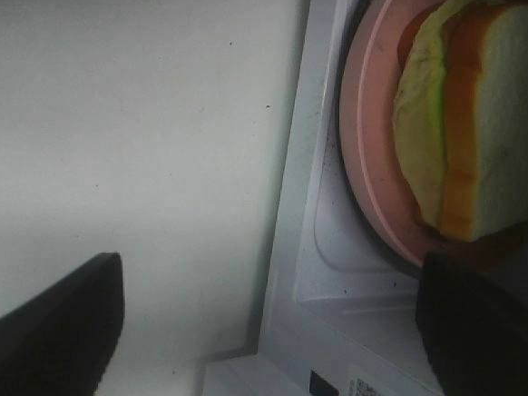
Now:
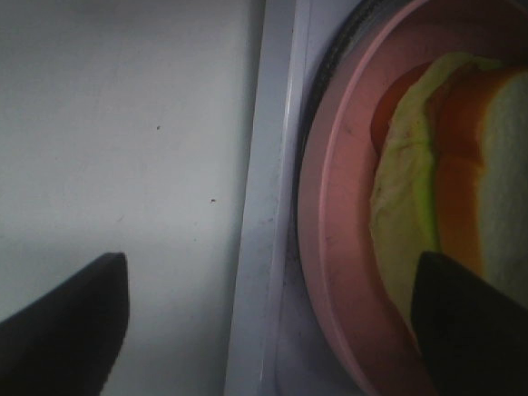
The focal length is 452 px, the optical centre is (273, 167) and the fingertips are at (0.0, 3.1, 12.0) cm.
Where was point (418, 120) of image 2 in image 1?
[435, 40]
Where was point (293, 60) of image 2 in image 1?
out of view
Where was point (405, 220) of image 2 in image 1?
[420, 117]
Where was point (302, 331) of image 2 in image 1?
[335, 201]
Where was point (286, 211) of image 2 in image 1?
[328, 107]
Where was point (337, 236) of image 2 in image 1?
[368, 128]
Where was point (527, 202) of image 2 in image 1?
[516, 107]
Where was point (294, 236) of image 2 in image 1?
[333, 128]
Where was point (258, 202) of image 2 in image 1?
[306, 102]
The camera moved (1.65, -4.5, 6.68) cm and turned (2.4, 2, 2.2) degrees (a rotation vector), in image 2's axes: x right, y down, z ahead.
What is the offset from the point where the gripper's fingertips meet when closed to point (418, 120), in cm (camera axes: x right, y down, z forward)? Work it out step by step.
Match in image 1: (435, 40)
Lens distortion: small
Corrected for the turn = (435, 40) rotated by (-2.4, -2, -2.2) degrees = (411, 56)
Shift in y = 56 − 120 = -64 px
Pixels from centre = 56 − 167 = -111 px
Depth = (focal length × move down − pixels from centre × move ahead) ÷ shift = (452 × (-4.5) − (-111) × 6.68) ÷ (-64) = (-2034 − (-741.48)) ÷ (-64) = -1292.52 ÷ (-64) = 20.2 cm
Right of the camera = (x − centre x) × depth ÷ focal length = (418 − 273) × 20.2 ÷ 452 = 6.5 cm
Down from the camera = (y − centre y) × depth ÷ focal length = (120 − 167) × 20.2 ÷ 452 = -2.1 cm
From the fingertips = (right, down, depth) − fingertips = (6.5, -2.1, 20.2) − (0.0, 3.1, 12.0) = (6.5, -5.2, 8.2) cm
Between the fingers? no
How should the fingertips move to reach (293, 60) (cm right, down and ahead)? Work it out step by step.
Match in image 1: out of view, so can't triangulate
Depth by eye ≈ 19.8 cm
Right of the camera = (x − centre x) × depth ÷ focal length = (293 − 273) × 19.8 ÷ 452 = 0.9 cm
Down from the camera = (y − centre y) × depth ÷ focal length = (60 − 167) × 19.8 ÷ 452 = -4.7 cm
From the fingertips = (right, down, depth) − fingertips = (0.9, -4.7, 19.8) − (0.0, 3.1, 12.0) = (0.9, -7.8, 7.8) cm
Between the fingers? no
